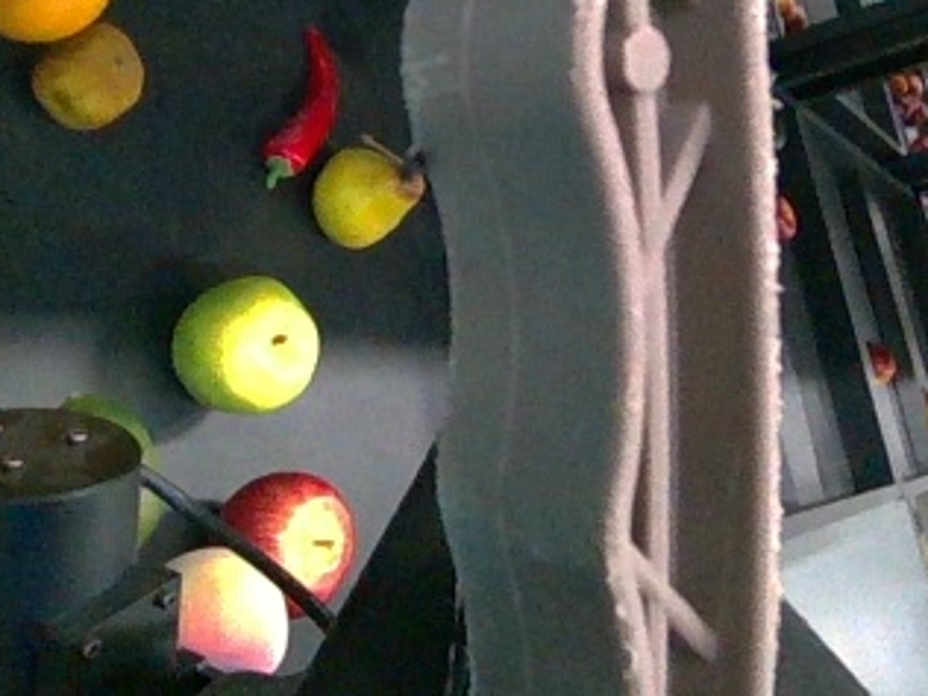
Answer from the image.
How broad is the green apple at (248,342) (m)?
0.079 metres
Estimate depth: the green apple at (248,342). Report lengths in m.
0.597 metres
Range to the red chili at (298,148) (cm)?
73.6 centimetres
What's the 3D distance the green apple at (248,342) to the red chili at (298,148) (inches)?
6.9 inches
